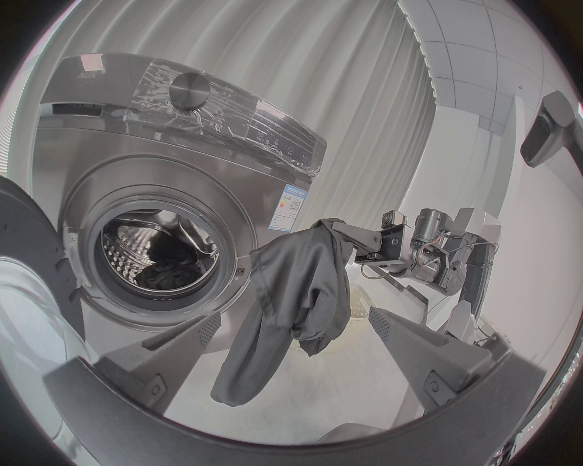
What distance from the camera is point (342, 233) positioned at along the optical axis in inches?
7.96

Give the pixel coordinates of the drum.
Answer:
(122,243)

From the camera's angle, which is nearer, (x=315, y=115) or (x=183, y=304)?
(x=183, y=304)

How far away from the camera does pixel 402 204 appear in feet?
6.540

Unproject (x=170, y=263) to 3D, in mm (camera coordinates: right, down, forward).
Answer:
(-463, 121, 511)

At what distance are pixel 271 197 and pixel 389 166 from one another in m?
1.497

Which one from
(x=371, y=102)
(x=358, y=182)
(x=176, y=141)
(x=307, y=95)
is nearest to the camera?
(x=176, y=141)

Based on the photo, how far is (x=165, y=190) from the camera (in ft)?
0.704

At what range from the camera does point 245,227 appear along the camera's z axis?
331 millimetres

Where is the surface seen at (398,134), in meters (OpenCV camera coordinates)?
(1.001, -0.914, 1.136)

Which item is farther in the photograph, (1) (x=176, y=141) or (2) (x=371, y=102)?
(2) (x=371, y=102)

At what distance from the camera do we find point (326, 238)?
7.63 inches

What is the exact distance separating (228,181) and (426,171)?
8.572 ft

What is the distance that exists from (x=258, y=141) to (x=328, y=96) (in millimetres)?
710

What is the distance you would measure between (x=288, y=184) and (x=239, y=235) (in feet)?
0.498

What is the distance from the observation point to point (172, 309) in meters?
0.331

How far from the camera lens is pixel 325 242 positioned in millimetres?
188

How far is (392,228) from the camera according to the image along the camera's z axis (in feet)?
0.645
